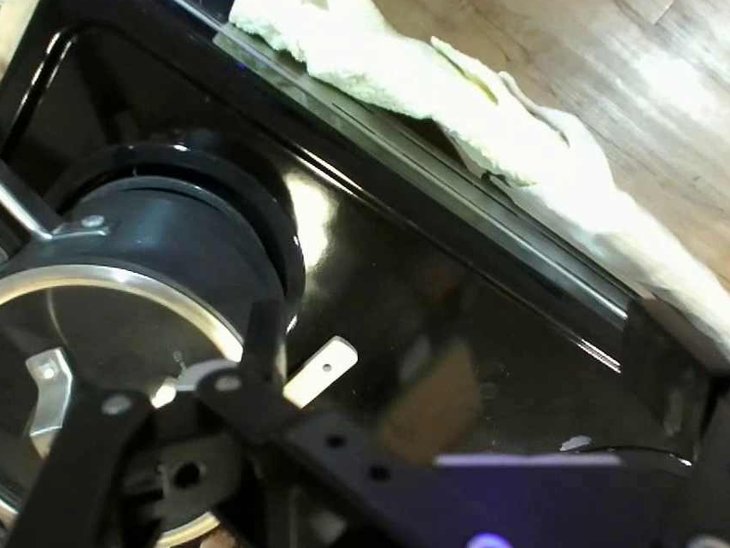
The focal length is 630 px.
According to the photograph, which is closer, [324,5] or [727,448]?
[727,448]

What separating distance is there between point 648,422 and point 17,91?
20.01 inches

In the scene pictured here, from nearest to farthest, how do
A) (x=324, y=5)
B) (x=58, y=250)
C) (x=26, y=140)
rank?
(x=58, y=250)
(x=26, y=140)
(x=324, y=5)

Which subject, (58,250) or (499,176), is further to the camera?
(499,176)

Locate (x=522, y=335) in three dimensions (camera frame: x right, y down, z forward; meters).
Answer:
(0.115, 0.045, 0.465)

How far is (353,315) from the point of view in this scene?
1.484 ft

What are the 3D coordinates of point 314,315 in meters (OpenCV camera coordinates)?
(-0.037, 0.030, 0.452)

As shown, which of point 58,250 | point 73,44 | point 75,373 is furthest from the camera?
point 73,44

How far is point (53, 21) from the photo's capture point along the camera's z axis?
1.145 ft

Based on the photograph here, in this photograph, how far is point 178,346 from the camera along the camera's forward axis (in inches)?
12.21

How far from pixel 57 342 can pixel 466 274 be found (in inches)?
10.31

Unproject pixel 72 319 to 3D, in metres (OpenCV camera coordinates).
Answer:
(-0.144, 0.022, 0.303)

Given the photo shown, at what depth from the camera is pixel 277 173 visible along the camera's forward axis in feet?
1.31

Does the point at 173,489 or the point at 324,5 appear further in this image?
the point at 324,5

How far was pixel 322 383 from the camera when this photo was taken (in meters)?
0.48

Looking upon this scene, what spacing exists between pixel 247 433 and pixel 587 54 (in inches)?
53.11

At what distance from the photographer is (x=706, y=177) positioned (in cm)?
140.4

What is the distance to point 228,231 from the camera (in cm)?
38.1

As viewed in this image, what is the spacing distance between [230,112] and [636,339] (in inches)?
11.59

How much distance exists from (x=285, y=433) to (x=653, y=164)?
1.47m

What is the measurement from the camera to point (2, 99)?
367 millimetres

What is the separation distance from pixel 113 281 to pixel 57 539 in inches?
8.61

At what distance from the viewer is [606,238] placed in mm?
512
